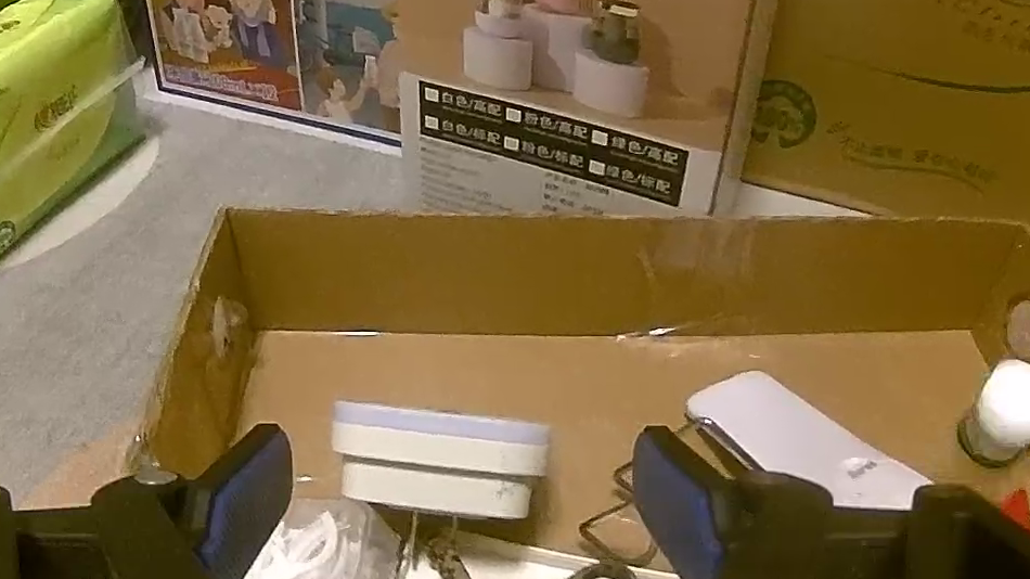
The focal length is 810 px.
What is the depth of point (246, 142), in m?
0.449
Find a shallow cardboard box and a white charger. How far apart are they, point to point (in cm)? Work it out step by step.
Shallow cardboard box: pixel (880, 322), depth ~ 32.7 cm
White charger: pixel (417, 459), depth ~ 21.8 cm
Gap across the image ~ 20.0 cm
Depth gap = 32.7 - 21.8 = 10.9 cm
Distance = sqrt(gap across the image**2 + depth gap**2) = sqrt(20.0**2 + 10.9**2) = 22.8 cm
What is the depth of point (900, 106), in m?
0.366
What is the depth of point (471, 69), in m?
0.303
